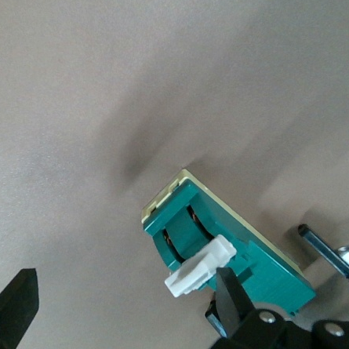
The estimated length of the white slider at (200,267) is 43 mm.
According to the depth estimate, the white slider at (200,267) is 158 mm from the camera.
